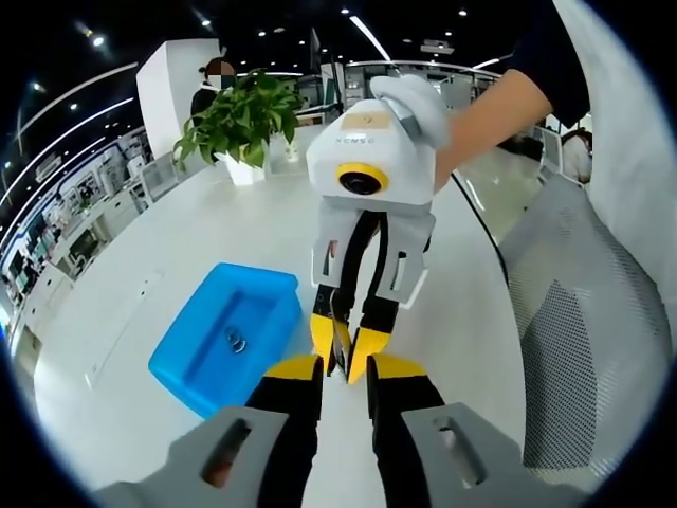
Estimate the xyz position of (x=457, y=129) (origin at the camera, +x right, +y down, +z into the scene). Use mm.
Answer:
(105, -114, 161)

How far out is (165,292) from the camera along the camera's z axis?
0.962 feet

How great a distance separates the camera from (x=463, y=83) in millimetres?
3746

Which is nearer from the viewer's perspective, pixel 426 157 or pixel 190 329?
pixel 426 157

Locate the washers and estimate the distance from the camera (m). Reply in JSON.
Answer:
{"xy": [235, 339], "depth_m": 0.223}

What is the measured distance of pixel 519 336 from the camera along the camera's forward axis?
0.19 meters

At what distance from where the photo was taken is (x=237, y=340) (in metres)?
0.22

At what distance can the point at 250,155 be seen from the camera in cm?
49.8

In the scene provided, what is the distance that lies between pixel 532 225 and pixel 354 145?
11.78 inches

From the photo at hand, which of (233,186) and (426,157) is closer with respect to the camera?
(426,157)

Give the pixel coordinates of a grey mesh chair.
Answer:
[577, 319]

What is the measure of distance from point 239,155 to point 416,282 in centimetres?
53.8

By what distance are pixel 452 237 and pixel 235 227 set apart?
412mm

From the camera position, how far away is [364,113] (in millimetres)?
98

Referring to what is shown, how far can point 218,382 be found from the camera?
0.18 m

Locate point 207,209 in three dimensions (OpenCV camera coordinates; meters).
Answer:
(-0.374, -0.127, 0.530)

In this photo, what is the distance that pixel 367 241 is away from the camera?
169mm

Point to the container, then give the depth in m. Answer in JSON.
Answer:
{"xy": [185, 365], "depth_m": 0.188}

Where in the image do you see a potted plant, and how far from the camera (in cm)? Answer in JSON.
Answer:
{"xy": [244, 118], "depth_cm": 40.6}

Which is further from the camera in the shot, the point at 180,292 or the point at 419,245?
the point at 180,292

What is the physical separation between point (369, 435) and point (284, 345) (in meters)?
0.12
